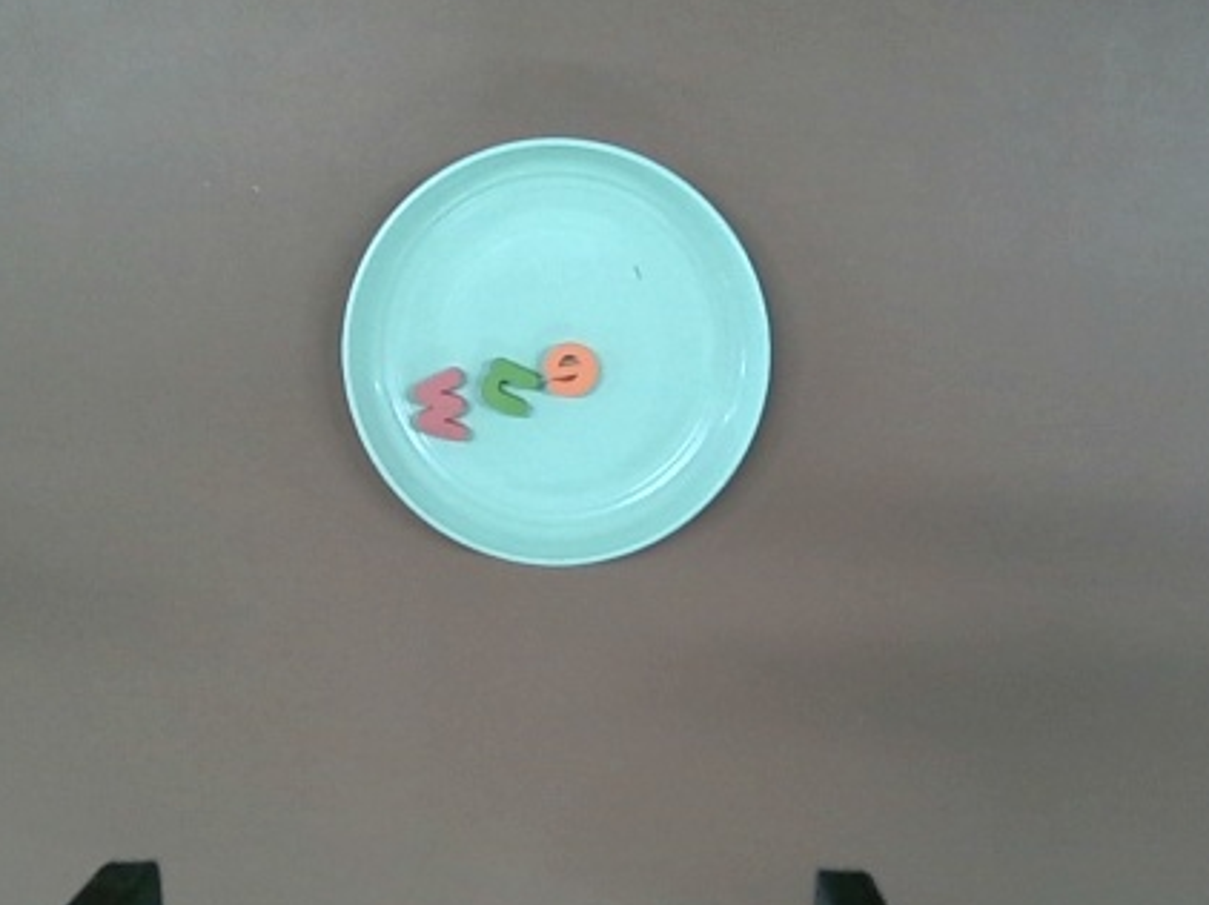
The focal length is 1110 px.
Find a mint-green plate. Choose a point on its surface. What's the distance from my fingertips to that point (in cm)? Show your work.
Where the fingertips would meet: at (498, 894), depth ~ 16.4 cm
Mint-green plate: at (537, 244), depth ~ 52.3 cm
Forward = object depth - fingertip depth = 52.3 - 16.4 = 35.9 cm
Right of the fingertips ~ -0.5 cm
Down from the fingertips ~ -17.6 cm
Straight-line distance = sqrt(forward**2 + right**2 + down**2) = sqrt(35.9**2 + (-0.5)**2 + (-17.6)**2) = 40.0 cm
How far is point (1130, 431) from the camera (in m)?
0.543
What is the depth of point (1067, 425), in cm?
54.3
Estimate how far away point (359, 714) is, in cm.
58.5
